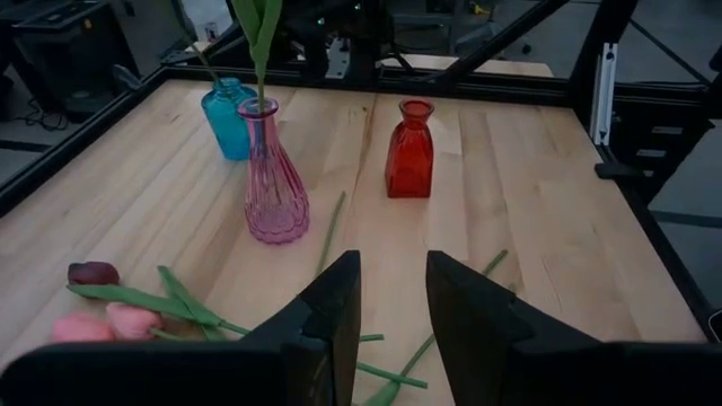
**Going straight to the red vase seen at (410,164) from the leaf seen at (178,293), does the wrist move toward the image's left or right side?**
Right.

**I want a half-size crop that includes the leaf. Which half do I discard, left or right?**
Right.

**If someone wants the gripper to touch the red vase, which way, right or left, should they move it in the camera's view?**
Right.

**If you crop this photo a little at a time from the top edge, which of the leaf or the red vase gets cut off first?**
The red vase.

